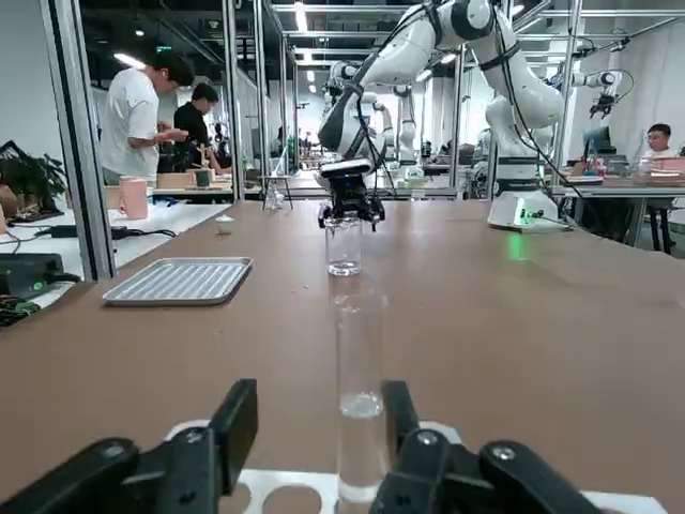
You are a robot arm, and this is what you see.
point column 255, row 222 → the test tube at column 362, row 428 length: 126.4 cm
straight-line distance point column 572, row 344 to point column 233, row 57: 194.4 cm
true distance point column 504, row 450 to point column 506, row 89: 120.6 cm
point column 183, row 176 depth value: 267.8 cm
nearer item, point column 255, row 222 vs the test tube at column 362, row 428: the test tube at column 362, row 428
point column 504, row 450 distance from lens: 9.8 cm
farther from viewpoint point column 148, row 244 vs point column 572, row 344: point column 148, row 244
